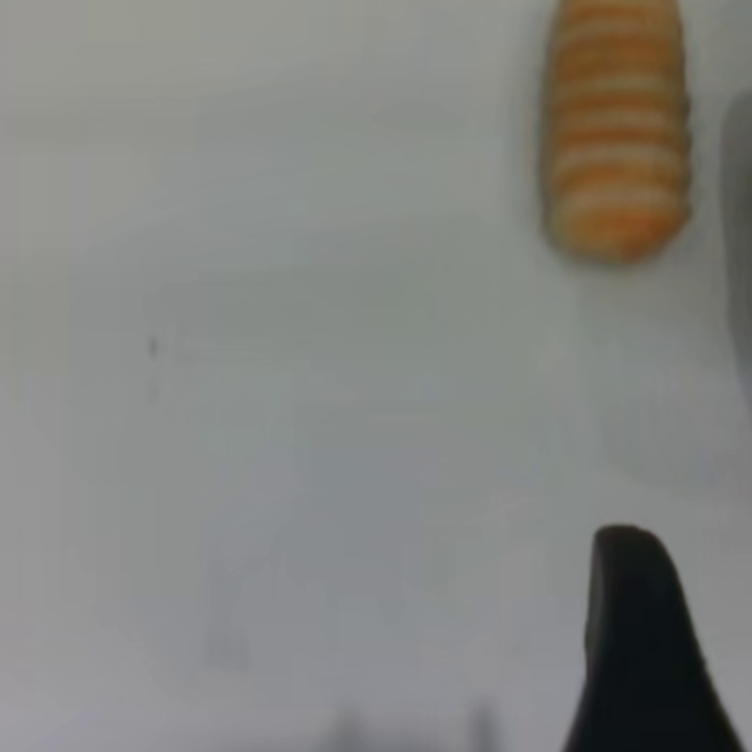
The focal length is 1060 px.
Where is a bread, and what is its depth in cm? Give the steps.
Pixel: (615, 96)
Edge pixels: (544, 119), (684, 112)
Apparent size = √((684 - 544)² + (119 - 112)²) = 140 px
Physical size ≈ 6.2 cm
Depth = focal length · physical size / apparent size = 1060 · 6.2 / 140 = 46.9 cm
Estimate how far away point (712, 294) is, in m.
0.475
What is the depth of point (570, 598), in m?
0.426
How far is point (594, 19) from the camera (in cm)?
48.3
